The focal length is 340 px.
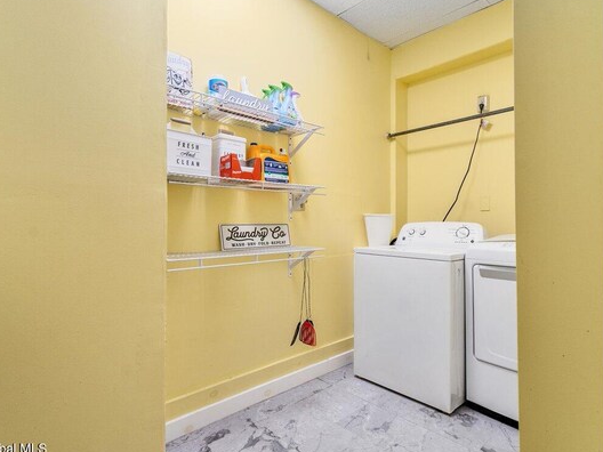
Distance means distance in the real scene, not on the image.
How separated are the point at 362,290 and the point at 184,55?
5.39ft

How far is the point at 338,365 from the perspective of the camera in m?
2.31

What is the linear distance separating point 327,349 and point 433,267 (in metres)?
0.93

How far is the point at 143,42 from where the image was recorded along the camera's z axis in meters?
1.16

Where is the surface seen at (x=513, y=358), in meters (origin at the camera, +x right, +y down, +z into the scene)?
(1.01, 0.63, 1.62)

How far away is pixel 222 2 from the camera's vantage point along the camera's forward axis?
5.72 ft

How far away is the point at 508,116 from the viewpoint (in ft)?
7.39

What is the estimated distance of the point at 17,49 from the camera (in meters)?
0.93

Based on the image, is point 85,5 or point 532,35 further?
point 85,5

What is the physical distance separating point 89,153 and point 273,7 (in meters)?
1.50

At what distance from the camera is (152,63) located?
1181 millimetres

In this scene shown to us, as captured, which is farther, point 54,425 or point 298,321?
point 298,321

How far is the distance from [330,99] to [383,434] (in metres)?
1.98

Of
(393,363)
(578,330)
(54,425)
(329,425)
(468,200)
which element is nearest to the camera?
(578,330)

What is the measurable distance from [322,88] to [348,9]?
56cm

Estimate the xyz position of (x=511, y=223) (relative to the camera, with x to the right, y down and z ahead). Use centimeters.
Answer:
(138, -2, 225)

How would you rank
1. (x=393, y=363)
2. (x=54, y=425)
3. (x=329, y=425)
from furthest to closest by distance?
(x=393, y=363) → (x=329, y=425) → (x=54, y=425)

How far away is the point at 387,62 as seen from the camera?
276cm

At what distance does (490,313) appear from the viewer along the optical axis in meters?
1.71

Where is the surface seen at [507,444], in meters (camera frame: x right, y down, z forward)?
(0.92, 0.97, 1.51)

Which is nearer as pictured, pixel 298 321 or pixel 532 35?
pixel 532 35

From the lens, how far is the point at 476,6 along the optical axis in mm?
2250

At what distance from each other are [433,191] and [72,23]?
2418 millimetres
